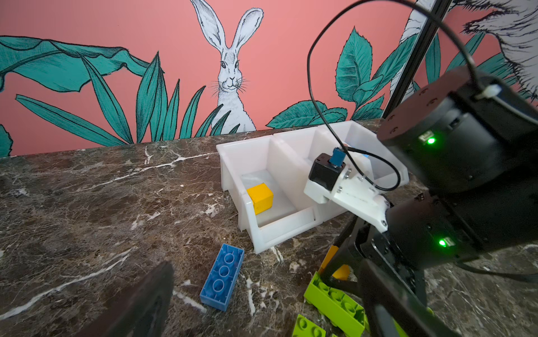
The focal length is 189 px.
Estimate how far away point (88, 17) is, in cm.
34.8
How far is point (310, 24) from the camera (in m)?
0.504
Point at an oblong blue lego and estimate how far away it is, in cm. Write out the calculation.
Pixel: (223, 281)
Opposite edges: (209, 272), (236, 281)
Size in the image = √((236 − 209)² + (281 − 272)²) = 28 px
True size ≈ 3.5 cm
Depth = focal length × true size ÷ size in the image = 189 × 3.5 ÷ 28 = 23.6 cm
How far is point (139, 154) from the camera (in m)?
0.429
